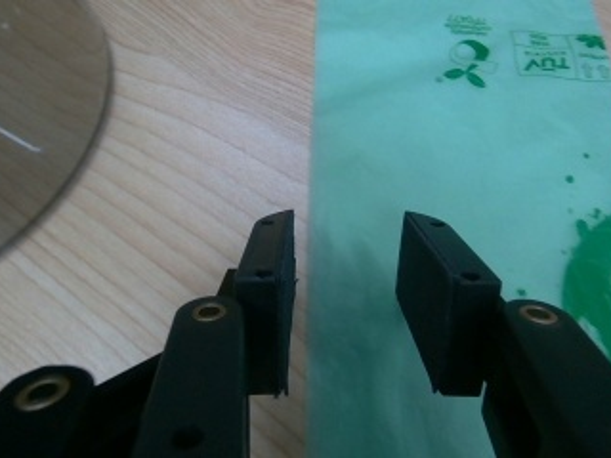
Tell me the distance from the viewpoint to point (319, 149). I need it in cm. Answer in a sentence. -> From the lens, point (319, 149) is about 13.1 cm away.
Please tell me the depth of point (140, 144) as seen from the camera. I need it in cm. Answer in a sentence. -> Measured from the camera, point (140, 144) is 13.2 cm away.
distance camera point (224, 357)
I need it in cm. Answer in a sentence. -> The image puts point (224, 357) at a depth of 5.7 cm.
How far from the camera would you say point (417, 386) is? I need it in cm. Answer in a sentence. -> The distance between the camera and point (417, 386) comes out to 10.5 cm.
